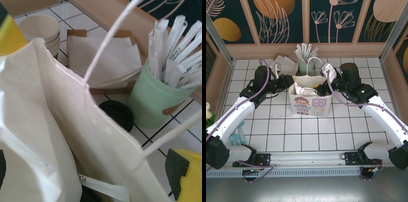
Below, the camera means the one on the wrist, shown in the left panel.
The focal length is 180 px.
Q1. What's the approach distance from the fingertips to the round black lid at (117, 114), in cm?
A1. 30.1 cm

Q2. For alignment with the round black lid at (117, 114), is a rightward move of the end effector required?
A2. Yes

